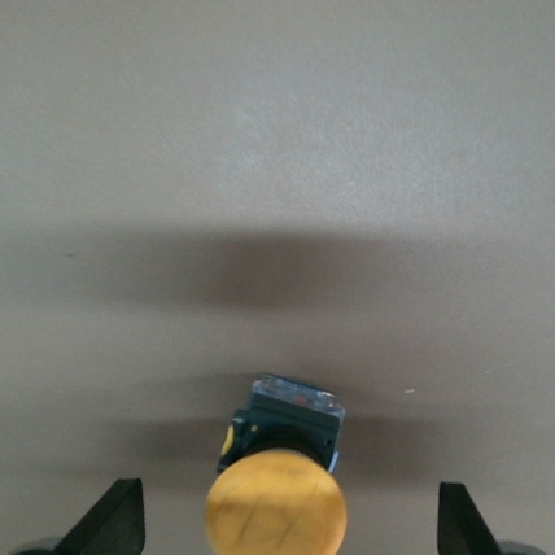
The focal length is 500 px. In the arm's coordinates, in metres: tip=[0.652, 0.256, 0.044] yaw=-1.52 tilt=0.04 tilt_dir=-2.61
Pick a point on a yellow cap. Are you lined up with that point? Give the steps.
Yellow cap: pixel (275, 511)
Where the gripper would land: (295, 495)
Error right in the image ≈ -0.003 m
Error up in the image ≈ 0.012 m (measured parallel to the ground, though from here the point appears below the landing spot)
Image right, in the arm's axes = (cos(yaw), sin(yaw)) = (cos(-1.52), sin(-1.52)) = (0.051, -0.999)
Image up, in the arm's axes = (-sin(yaw), cos(yaw)) = (0.999, 0.051)
Move = error right × image right + error up × image up = -0.003 × (0.051, -0.999) + 0.012 × (0.999, 0.051) = (0.012, 0.004) m
New position = tip + move = (0.652, 0.256) + (0.012, 0.004) = (0.664, 0.260) m
Distance to move = √(0.012² + 0.004²) = 0.013 m
Lined up (within 0.02 m)? 0.013 < 0.02, so yes
